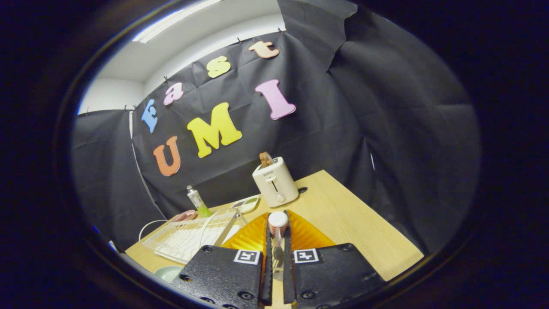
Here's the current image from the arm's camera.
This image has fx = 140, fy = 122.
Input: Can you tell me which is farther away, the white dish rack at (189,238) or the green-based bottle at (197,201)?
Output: the green-based bottle
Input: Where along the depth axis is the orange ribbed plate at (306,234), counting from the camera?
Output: 0.089m
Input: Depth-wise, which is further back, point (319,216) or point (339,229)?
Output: point (319,216)
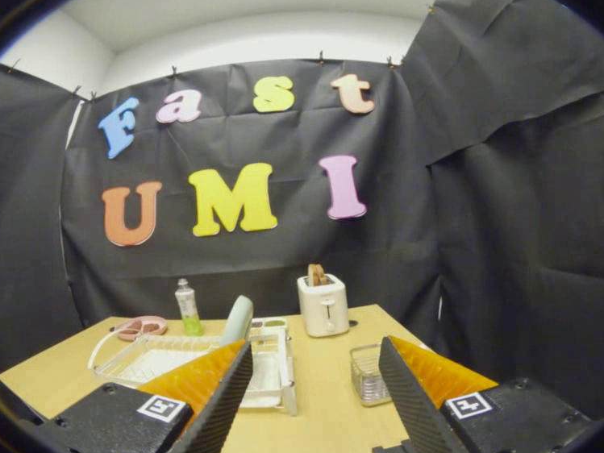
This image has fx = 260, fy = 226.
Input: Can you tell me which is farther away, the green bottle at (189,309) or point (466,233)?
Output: point (466,233)
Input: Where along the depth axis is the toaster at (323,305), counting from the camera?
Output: 0.659m
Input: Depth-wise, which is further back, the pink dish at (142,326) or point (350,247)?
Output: point (350,247)
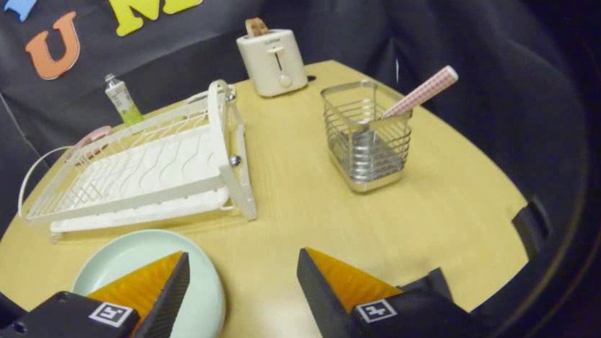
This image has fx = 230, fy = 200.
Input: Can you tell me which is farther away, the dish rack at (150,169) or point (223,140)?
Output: the dish rack at (150,169)
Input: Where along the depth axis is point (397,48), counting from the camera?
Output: 0.770m
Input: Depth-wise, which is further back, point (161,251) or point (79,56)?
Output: point (79,56)
